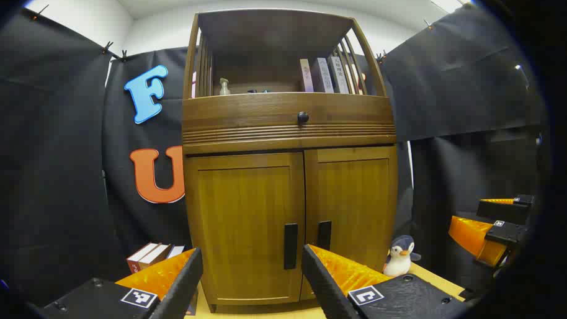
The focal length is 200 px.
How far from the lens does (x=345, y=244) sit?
0.460 meters

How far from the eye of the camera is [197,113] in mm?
401

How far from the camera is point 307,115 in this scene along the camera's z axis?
0.424 meters

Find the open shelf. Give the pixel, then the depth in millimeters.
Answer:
(323, 75), 666 millimeters

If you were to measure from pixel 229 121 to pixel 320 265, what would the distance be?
0.374 m

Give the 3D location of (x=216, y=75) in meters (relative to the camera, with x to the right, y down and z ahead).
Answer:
(-0.275, -0.411, 0.743)

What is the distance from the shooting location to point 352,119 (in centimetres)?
45.8

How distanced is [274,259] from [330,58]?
2.637 feet

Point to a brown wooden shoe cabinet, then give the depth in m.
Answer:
(288, 122), 0.432 m

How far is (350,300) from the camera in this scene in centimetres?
6.9

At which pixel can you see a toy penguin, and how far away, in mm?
(398, 255), 592 mm

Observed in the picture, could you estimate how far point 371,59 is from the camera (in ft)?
1.670

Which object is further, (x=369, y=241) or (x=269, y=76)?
(x=269, y=76)

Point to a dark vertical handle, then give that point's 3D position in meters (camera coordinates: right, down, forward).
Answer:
(290, 246), at (0.022, 0.222, 0.409)

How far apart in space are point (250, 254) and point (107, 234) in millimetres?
771

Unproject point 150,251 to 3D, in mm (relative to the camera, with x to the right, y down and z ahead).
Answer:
(-379, 311, 426)

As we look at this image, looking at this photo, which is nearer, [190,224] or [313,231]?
[190,224]

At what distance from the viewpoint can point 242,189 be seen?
416 millimetres

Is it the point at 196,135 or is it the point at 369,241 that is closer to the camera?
the point at 196,135

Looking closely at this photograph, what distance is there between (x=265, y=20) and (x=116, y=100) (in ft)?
2.695

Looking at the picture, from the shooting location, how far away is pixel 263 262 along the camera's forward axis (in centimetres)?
42.6
